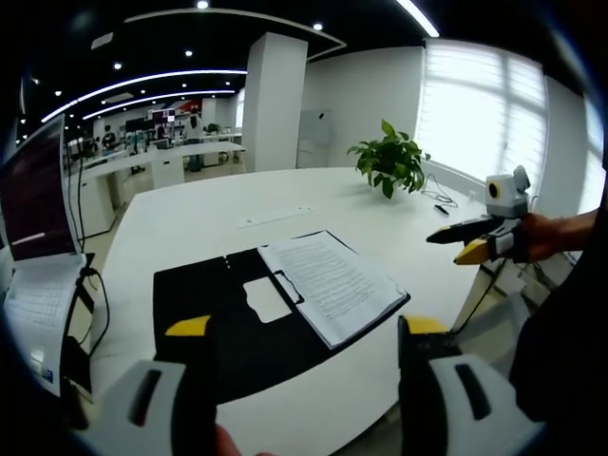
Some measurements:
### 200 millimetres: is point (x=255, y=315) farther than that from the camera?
yes

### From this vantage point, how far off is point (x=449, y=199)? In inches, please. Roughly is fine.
45 inches

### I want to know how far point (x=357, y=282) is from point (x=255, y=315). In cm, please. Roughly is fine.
22 centimetres

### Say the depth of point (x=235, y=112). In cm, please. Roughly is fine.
636 centimetres

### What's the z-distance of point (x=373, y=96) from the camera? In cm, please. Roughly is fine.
236 centimetres

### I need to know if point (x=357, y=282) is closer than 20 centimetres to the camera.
no

